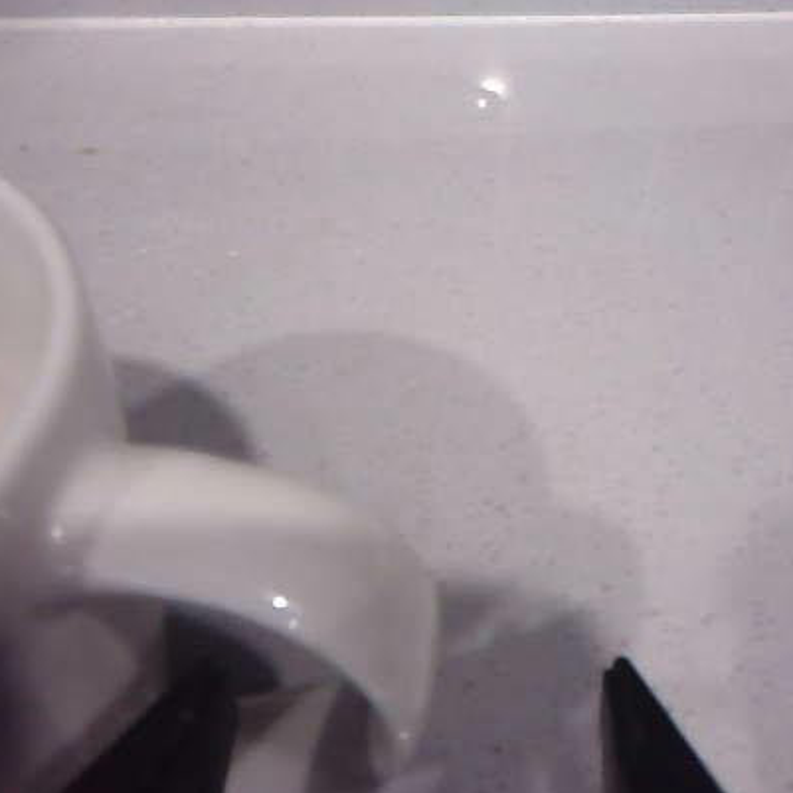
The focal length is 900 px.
If a pointer moved straight across the picture from right to left, would it pass the white handle curve before the mug? -> yes
Which is horizontally closer to the image's right edge, the mug or the white handle curve? -> the white handle curve
